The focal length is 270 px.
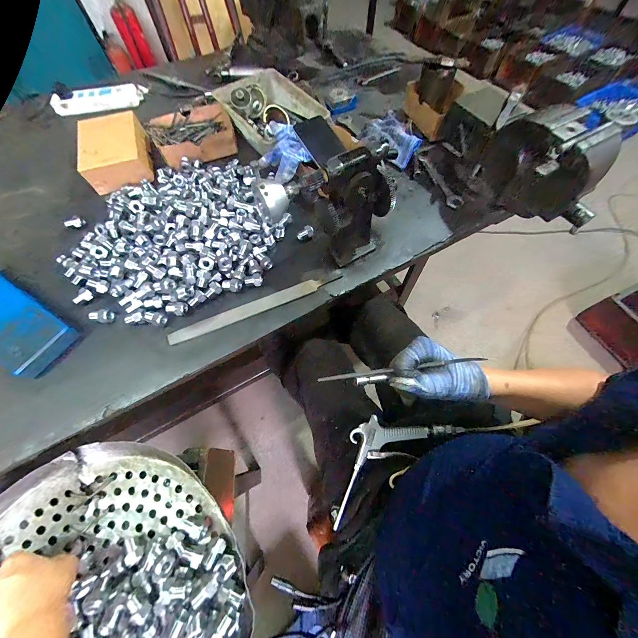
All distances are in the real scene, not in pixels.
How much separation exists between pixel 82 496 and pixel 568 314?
5.394 ft

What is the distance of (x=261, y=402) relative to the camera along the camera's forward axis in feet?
3.075

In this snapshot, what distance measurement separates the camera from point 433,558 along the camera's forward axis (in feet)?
1.211

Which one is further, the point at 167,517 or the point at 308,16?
the point at 308,16

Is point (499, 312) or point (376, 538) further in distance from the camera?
point (499, 312)

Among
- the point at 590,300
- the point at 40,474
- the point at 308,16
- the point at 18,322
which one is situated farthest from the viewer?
the point at 590,300

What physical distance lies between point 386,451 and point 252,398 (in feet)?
2.000

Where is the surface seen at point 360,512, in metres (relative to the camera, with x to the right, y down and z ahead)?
(0.063, 0.294, 0.411)

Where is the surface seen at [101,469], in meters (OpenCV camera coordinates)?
(-0.313, 0.217, 0.387)

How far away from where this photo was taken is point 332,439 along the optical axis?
0.462m

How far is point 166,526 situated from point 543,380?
532 mm

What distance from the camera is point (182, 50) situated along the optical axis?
1359 mm

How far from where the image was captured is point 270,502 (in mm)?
810

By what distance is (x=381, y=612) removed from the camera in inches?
13.66

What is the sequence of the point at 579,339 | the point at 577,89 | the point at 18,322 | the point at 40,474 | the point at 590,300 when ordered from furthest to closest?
1. the point at 577,89
2. the point at 590,300
3. the point at 579,339
4. the point at 18,322
5. the point at 40,474

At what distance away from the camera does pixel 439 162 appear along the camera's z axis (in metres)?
0.602

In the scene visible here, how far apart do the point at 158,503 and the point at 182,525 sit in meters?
0.051

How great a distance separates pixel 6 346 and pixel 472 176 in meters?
0.869

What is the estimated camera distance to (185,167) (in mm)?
578

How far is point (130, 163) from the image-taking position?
555 millimetres

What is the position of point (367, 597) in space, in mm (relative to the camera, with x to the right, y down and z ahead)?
(65, 371, 359)

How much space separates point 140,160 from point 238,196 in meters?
0.224

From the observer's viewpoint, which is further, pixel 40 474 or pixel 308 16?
pixel 308 16
